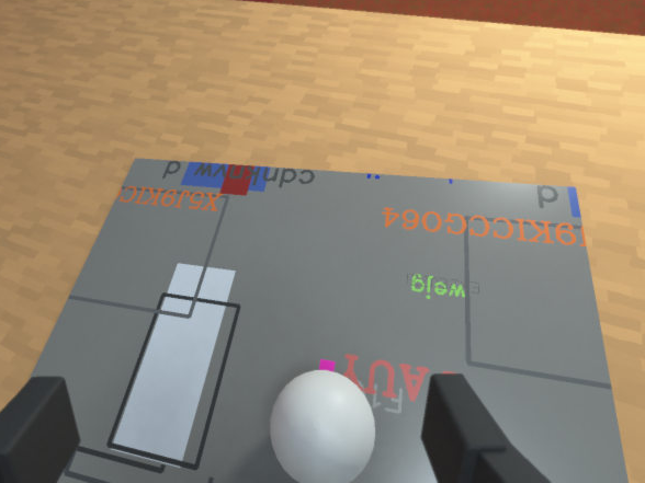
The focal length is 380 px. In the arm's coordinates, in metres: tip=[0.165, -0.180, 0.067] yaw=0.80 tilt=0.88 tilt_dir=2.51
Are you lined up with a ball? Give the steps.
Ball: pixel (323, 428)
Going straight down, the gripper lands at: (301, 421)
Gap right in the image: about 0.013 m
Gap up in the image: about -0.003 m
Image right, in the arm's axes = (cos(yaw), sin(yaw)) = (cos(0.80), sin(0.80)) = (0.697, 0.717)
Image up, in the arm's axes = (-sin(yaw), cos(yaw)) = (-0.717, 0.697)
Move = gap right * image right + gap up * image up = 0.013 * (0.697, 0.717) + (-0.003) * (-0.717, 0.697) = (0.011, 0.007) m
Goal = tip + move = (0.165, -0.180) + (0.011, 0.007) = (0.176, -0.173) m
Distance to move = sqrt(0.011^2 + 0.007^2) = 0.013 m
Lined up (within 0.02 m)? 0.013 < 0.02, so yes
